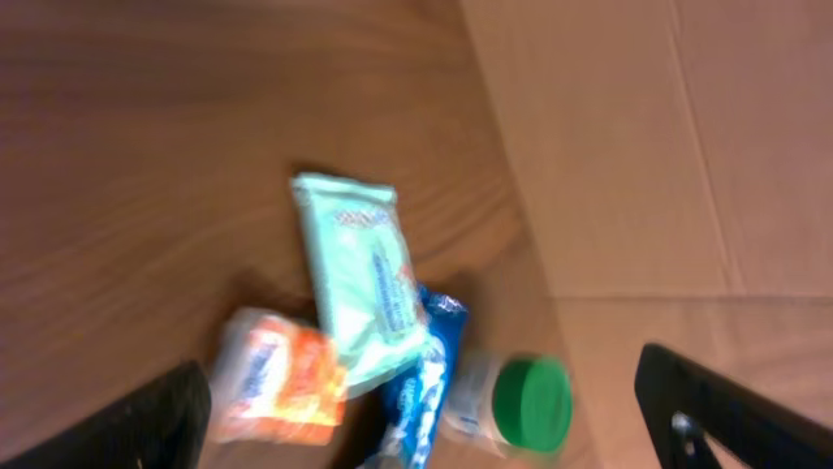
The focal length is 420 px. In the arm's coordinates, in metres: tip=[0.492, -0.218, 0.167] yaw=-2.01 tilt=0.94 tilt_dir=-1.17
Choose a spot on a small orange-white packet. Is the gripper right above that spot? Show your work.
Small orange-white packet: pixel (279, 388)
Spot straight below the gripper: (187, 350)
Error right in the image ≈ 0.039 m
Error up in the image ≈ -0.019 m
Image right, in the arm's axes = (cos(yaw), sin(yaw)) = (cos(-2.01), sin(-2.01)) = (-0.425, -0.905)
Image up, in the arm's axes = (-sin(yaw), cos(yaw)) = (0.905, -0.425)
Move = error right × image right + error up × image up = 0.039 × (-0.425, -0.905) + (-0.019) × (0.905, -0.425) = (-0.034, -0.027) m
New position = tip + move = (0.492, -0.218) + (-0.034, -0.027) = (0.458, -0.245) m
Length of the move = √((-0.034)² + (-0.027)²) = 0.043 m
Lined up (within 0.02 m)? 0.043 ≥ 0.02, so no
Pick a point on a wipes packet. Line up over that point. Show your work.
Wipes packet: pixel (371, 314)
Spot straight below the gripper: (187, 350)
Error right in the image ≈ 0.096 m
Error up in the image ≈ 0.021 m
Image right, in the arm's axes = (cos(yaw), sin(yaw)) = (cos(-2.01), sin(-2.01)) = (-0.425, -0.905)
Image up, in the arm's axes = (-sin(yaw), cos(yaw)) = (0.905, -0.425)
Move = error right × image right + error up × image up = 0.096 × (-0.425, -0.905) + 0.021 × (0.905, -0.425) = (-0.022, -0.096) m
New position = tip + move = (0.492, -0.218) + (-0.022, -0.096) = (0.470, -0.314) m
Length of the move = √((-0.022)² + (-0.096)²) = 0.098 m
Lined up to begin with (within 0.02 m)? 0.098 ≥ 0.02, so no
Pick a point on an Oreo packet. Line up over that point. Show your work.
Oreo packet: pixel (414, 391)
Spot straight below the gripper: (187, 350)
Error right in the image ≈ 0.137 m
Error up in the image ≈ -0.030 m
Image right, in the arm's axes = (cos(yaw), sin(yaw)) = (cos(-2.01), sin(-2.01)) = (-0.425, -0.905)
Image up, in the arm's axes = (-sin(yaw), cos(yaw)) = (0.905, -0.425)
Move = error right × image right + error up × image up = 0.137 × (-0.425, -0.905) + (-0.030) × (0.905, -0.425) = (-0.085, -0.111) m
New position = tip + move = (0.492, -0.218) + (-0.085, -0.111) = (0.407, -0.329) m
Length of the move = √((-0.085)² + (-0.111)²) = 0.140 m
Lined up to begin with (within 0.02 m)? 0.140 ≥ 0.02, so no
